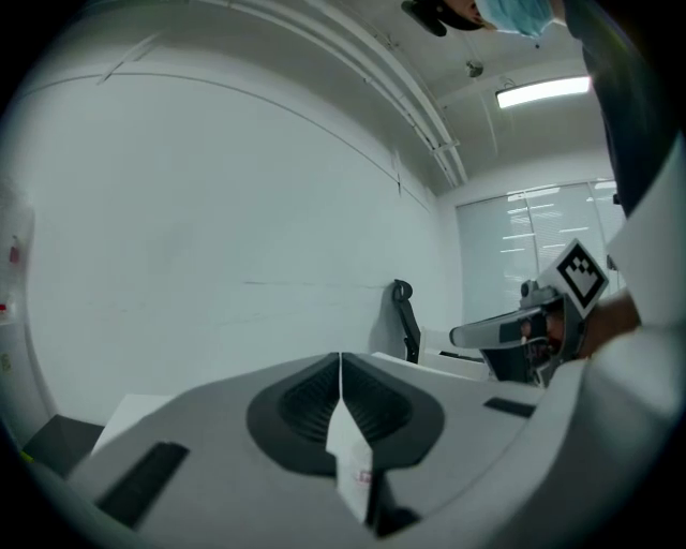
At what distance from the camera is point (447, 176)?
1.93 metres

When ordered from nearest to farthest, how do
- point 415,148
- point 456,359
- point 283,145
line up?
point 456,359 → point 283,145 → point 415,148

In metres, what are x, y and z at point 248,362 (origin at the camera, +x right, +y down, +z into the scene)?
(-0.388, 0.365, 0.566)

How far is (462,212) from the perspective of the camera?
208.5cm

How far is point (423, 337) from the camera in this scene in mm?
761

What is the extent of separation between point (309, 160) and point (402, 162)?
1.43 meters

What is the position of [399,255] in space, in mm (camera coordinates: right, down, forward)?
(498, -167, 1358)

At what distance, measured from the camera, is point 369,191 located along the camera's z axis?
1.15m

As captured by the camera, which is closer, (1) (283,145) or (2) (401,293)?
(1) (283,145)

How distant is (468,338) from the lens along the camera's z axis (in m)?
0.13

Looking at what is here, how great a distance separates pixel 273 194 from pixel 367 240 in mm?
654

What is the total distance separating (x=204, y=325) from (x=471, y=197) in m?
3.21

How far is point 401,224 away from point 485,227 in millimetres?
1586

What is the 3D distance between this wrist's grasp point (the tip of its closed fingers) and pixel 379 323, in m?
1.10

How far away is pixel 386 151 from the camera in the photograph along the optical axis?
56.37 inches

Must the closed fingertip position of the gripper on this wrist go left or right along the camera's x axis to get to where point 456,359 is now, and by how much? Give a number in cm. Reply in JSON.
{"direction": "right", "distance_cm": 53.0}

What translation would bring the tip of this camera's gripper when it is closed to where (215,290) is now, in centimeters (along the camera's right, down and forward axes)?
(-48.2, 0.4, 40.8)

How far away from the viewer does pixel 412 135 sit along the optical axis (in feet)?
6.82

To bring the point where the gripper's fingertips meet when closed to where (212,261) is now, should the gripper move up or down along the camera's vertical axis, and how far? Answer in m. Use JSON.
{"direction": "up", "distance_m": 0.106}

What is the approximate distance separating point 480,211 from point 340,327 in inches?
102.72

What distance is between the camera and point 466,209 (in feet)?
6.67

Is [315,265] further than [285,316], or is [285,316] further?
[315,265]

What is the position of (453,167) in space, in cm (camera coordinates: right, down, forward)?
(170.5, -163.7, 190.8)

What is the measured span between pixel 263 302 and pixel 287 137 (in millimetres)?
896

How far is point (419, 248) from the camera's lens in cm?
166.3

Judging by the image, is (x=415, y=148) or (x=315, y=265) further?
(x=415, y=148)

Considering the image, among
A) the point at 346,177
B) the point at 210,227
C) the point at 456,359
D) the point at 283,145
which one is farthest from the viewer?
the point at 346,177
